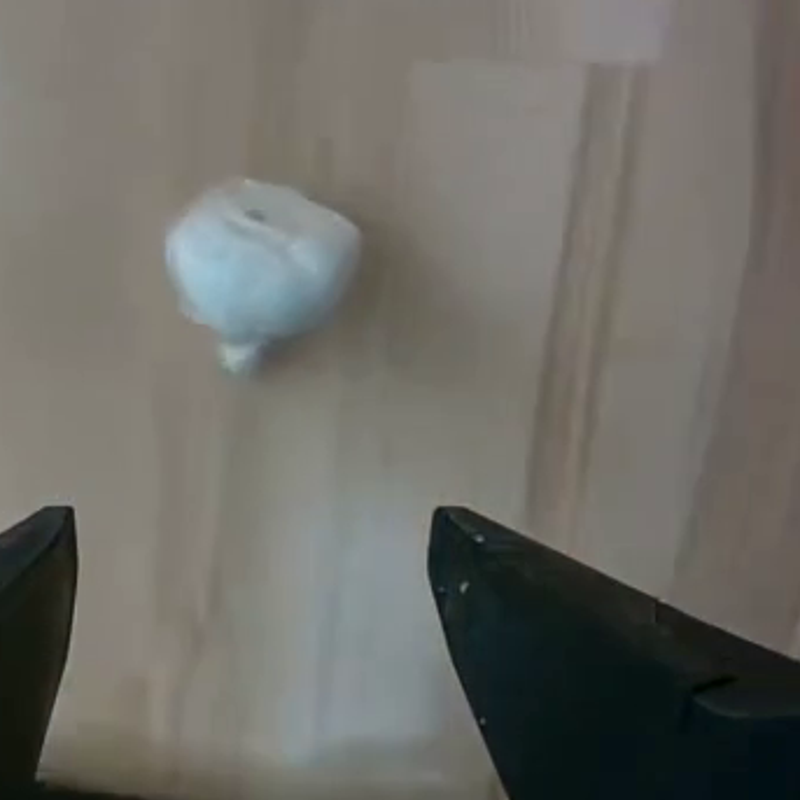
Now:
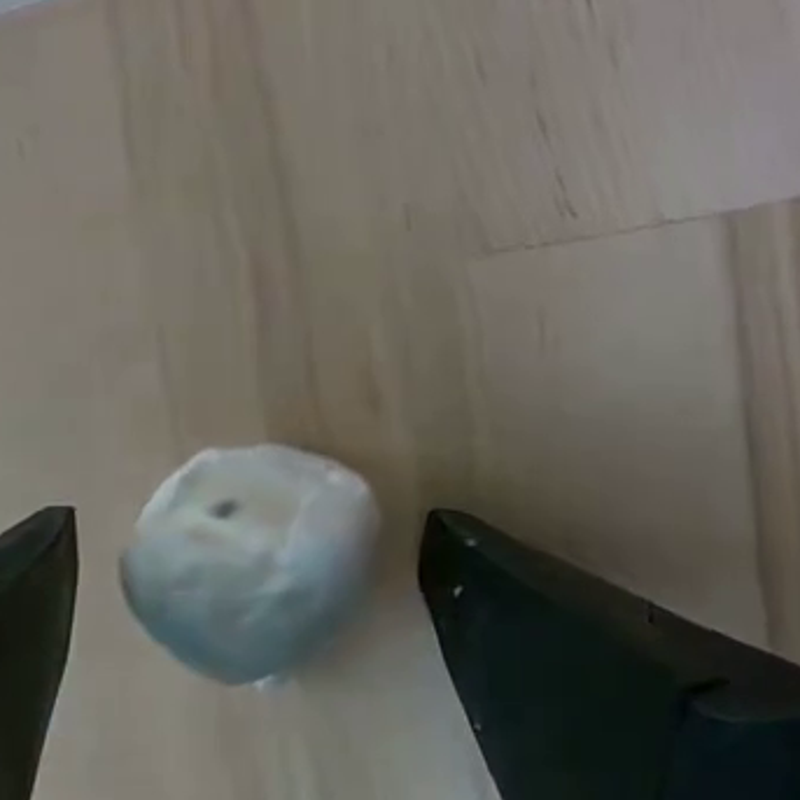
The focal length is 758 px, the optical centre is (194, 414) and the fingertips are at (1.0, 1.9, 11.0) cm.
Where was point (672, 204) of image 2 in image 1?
[561, 51]
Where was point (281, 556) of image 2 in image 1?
[294, 254]
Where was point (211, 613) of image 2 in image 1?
[235, 279]
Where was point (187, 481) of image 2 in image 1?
[230, 192]
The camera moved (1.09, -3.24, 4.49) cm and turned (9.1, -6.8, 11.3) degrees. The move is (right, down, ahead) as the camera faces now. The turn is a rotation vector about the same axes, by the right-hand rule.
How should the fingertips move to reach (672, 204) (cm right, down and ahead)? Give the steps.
In image 1: (561, 51)
Lens distortion: small
With the camera's turn undone = (561, 51) rotated by (-9.1, 6.8, -11.3) degrees = (580, 101)
Parallax in y = 101 − 204 = -103 px
Pixels from centre = 101 − 414 = -313 px
Depth = (focal length × move down − pixels from centre × move ahead) / parallax = (758 × (-3.24) − (-313) × 4.49) / (-103) = (-2455.92 − (-1405.37)) / (-103) = -1050.55 / (-103) = 10.2 cm
Right of the camera = (x − centre x) × depth / focal length = (672 − 194) × 10.2 / 758 = 6.4 cm
Down from the camera = (y − centre y) × depth / focal length = (204 − 414) × 10.2 / 758 = -2.8 cm
Offset = (right, down, depth) − fingertips = (6.4, -2.8, 10.2) − (1.0, 1.9, 11.0) = (5.4, -4.7, -0.8) cm
Between the fingers? no
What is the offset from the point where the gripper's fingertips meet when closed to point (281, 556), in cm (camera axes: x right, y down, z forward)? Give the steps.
In image 1: (294, 254)
Lens distortion: small
With the camera's turn undone = (294, 254) rotated by (-9.1, 6.8, -11.3) degrees = (362, 349)
Parallax in y = 349 − 556 = -207 px
Pixels from centre = 349 − 414 = -65 px
Depth = (focal length × move down − pixels from centre × move ahead) / parallax = (758 × (-3.24) − (-65) × 4.49) / (-207) = (-2455.92 − (-291.85)) / (-207) = -2164.07 / (-207) = 10.5 cm
Right of the camera = (x − centre x) × depth / focal length = (281 − 194) × 10.5 / 758 = 1.2 cm
Down from the camera = (y − centre y) × depth / focal length = (556 − 414) × 10.5 / 758 = 2.0 cm
Offset = (right, down, depth) − fingertips = (1.2, 2.0, 10.5) − (1.0, 1.9, 11.0) = (0.2, 0.1, -0.5) cm
Between the fingers? yes
